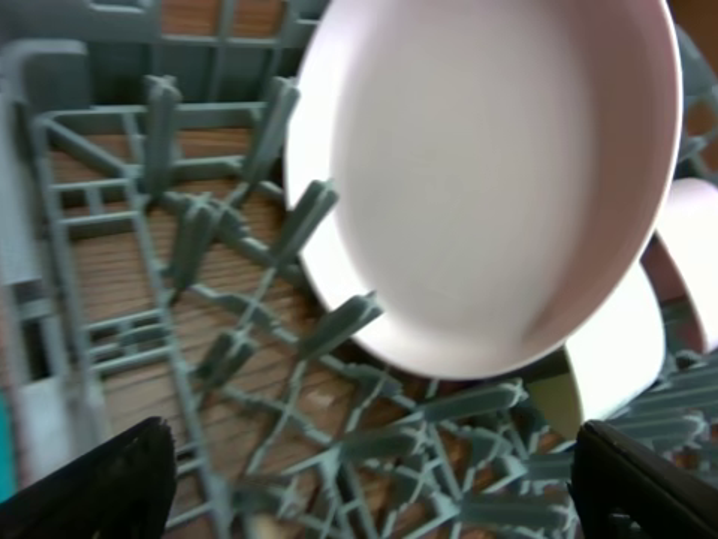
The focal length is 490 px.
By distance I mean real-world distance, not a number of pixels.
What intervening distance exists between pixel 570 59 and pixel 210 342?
0.645ft

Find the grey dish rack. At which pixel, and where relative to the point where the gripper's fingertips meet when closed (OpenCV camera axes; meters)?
(94, 225), offset (-0.128, -0.055, 0.138)

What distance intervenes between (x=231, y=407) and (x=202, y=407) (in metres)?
0.013

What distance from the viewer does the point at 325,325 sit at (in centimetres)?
21.1

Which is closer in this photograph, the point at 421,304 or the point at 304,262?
the point at 421,304

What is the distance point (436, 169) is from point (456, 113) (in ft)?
0.082

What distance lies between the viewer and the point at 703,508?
0.060m

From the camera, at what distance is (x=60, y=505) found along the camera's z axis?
63 millimetres

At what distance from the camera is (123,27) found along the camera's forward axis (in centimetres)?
21.3

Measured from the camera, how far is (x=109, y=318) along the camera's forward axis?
8.85 inches

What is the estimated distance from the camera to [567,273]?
173 mm

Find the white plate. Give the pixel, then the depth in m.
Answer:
(498,178), 0.192 m

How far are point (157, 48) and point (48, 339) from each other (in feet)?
0.501

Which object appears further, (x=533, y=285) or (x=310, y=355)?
(x=310, y=355)

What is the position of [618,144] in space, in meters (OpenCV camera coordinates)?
(0.086, -0.041, 0.157)

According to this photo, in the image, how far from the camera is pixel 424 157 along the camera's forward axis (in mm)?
215

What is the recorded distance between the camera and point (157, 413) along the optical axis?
0.218 m

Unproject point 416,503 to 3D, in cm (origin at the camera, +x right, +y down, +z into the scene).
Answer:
(3.0, 12.0, 24.9)

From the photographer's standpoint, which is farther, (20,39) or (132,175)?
(132,175)
